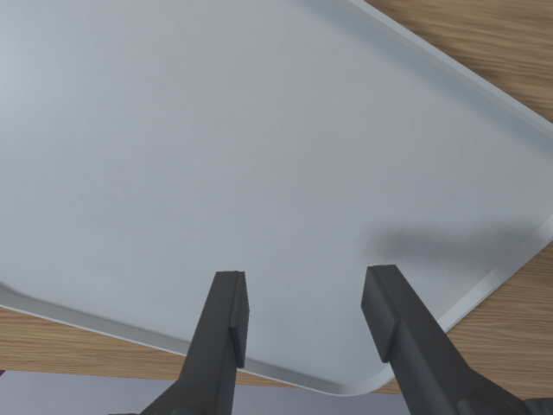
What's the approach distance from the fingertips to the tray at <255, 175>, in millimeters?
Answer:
49 millimeters.
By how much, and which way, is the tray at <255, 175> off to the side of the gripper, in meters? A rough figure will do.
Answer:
It's 0.02 meters to the left.
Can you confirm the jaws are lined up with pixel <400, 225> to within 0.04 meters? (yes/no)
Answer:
No
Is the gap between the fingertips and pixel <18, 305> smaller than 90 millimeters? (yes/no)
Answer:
No
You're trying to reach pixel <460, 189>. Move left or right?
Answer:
Right, I think.
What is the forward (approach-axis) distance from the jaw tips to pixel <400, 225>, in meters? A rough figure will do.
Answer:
Roughly 0.05 meters ahead of the tips.
